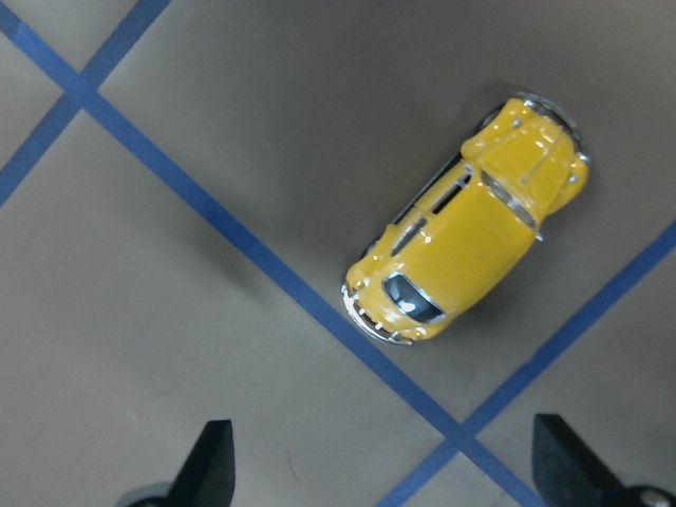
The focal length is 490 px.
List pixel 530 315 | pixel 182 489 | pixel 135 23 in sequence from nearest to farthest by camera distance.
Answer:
pixel 182 489, pixel 135 23, pixel 530 315

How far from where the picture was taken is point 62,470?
0.245 meters

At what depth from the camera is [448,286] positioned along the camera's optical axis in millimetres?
192

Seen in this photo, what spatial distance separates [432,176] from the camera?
0.223 m

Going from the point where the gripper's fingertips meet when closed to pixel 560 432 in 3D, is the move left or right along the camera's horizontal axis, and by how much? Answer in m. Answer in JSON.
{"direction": "right", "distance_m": 0.047}

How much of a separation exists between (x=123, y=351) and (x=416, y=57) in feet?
0.631

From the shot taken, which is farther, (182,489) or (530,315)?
(530,315)

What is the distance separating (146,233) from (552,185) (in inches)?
7.00

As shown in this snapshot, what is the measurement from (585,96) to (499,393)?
14.4 cm

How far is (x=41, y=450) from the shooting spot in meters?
0.243

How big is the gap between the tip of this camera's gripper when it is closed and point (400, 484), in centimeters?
10.8

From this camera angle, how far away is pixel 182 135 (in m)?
0.218

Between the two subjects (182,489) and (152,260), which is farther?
(152,260)

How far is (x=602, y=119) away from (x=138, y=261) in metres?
0.221

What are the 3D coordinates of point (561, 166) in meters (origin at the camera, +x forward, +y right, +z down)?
(0.197, 0.089, -0.036)

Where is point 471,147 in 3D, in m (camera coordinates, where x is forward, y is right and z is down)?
(0.207, 0.055, -0.046)

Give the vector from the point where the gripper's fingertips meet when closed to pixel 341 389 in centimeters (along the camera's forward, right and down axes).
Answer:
(7.9, -1.2, 0.8)

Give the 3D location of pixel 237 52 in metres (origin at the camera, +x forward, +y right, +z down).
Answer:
(0.213, -0.045, -0.088)

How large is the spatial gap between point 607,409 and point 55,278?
0.898 feet

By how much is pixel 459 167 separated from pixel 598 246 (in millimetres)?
82

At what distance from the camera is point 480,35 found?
0.213 meters

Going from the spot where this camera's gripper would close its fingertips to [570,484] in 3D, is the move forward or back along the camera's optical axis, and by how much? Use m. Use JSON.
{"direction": "back", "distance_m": 0.040}

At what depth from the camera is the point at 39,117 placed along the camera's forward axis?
21.6cm

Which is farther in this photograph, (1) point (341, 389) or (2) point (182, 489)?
(1) point (341, 389)

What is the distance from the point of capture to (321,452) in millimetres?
245

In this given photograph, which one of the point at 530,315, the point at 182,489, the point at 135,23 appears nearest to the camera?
the point at 182,489

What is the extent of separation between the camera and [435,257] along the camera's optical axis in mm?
191
